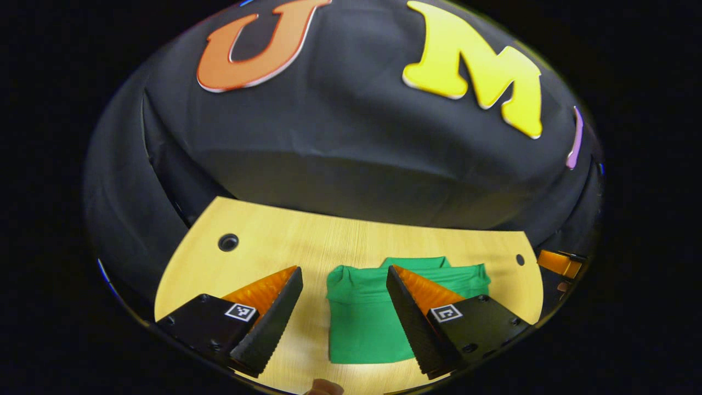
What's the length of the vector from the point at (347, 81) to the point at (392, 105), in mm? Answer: 64 mm
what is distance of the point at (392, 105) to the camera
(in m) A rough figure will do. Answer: 0.18 m
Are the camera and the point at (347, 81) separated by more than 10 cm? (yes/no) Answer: yes
